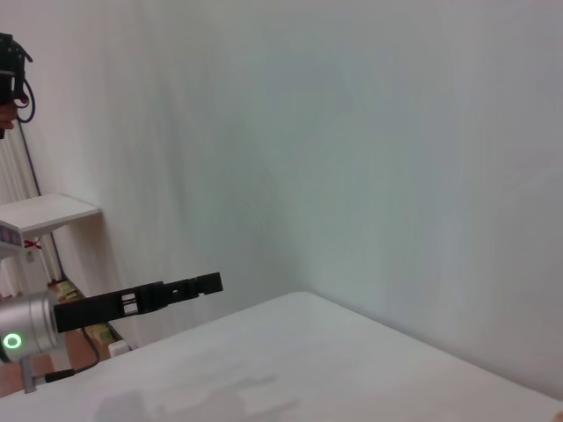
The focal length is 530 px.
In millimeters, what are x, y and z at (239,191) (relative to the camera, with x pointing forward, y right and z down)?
(973, -88, -39)

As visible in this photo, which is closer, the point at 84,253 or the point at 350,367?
the point at 350,367

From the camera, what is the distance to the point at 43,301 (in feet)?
1.645

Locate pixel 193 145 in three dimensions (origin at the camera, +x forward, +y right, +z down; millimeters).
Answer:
(1097, -194, -138)

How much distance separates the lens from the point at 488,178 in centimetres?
52.2

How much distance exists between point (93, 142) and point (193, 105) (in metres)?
0.843

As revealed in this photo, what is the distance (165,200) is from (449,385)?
92.0 centimetres

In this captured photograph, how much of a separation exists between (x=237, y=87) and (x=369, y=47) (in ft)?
1.070

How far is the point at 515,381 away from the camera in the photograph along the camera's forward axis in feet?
1.819

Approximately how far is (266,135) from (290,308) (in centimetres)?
27.3

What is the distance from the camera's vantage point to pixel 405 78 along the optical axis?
0.578 m

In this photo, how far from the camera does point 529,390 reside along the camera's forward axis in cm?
52.8

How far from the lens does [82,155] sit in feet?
6.343

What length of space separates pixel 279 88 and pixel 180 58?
347mm

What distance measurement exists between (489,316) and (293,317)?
28.4 cm

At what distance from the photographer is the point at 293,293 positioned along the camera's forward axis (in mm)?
846

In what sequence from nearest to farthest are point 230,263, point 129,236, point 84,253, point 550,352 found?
point 550,352 < point 230,263 < point 129,236 < point 84,253

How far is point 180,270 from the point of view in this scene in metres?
1.355

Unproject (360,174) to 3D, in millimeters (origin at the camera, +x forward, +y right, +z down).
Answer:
(679, 93, -49)

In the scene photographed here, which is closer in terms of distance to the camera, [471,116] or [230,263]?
[471,116]

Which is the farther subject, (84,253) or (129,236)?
(84,253)

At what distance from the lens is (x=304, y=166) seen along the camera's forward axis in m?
0.777

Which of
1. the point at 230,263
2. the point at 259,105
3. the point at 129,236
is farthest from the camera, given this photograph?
the point at 129,236
